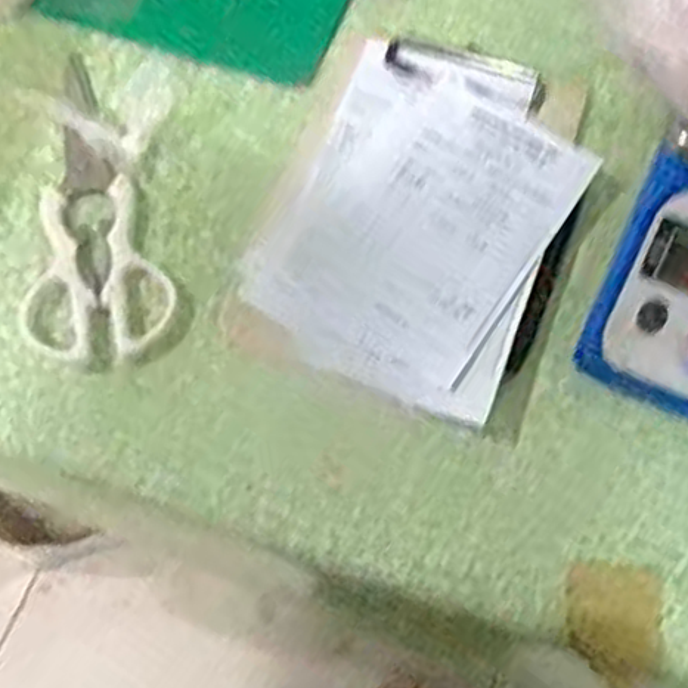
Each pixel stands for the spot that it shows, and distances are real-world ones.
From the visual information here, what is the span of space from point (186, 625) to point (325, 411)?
83.1 cm

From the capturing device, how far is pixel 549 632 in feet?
1.495

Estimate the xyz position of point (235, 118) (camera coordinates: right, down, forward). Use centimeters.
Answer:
(-6.2, -13.2, 56.8)

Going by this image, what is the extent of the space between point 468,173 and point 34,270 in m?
0.241

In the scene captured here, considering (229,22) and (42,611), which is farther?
(42,611)

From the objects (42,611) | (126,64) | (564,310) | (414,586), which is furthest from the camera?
(42,611)

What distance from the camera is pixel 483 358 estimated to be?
48.9 centimetres

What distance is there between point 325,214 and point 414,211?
0.049 metres

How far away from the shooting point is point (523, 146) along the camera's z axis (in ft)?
1.772

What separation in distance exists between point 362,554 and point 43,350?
0.641 feet

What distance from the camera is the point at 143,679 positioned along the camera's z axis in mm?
1223

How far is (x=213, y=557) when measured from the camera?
1.242 meters

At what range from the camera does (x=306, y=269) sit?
1.669ft

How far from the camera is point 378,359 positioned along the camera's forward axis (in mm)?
491

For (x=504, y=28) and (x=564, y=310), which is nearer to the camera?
(x=564, y=310)

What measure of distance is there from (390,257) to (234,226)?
9.0cm

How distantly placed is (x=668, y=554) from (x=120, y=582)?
3.027 feet

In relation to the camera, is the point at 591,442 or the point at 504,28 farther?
the point at 504,28

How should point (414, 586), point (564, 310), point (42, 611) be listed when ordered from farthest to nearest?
point (42, 611), point (564, 310), point (414, 586)

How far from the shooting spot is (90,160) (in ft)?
1.799

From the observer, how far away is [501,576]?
46.0cm

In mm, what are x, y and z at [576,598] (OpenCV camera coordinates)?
(113, 123, 457)

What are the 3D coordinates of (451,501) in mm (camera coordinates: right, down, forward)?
(54, 78, 475)
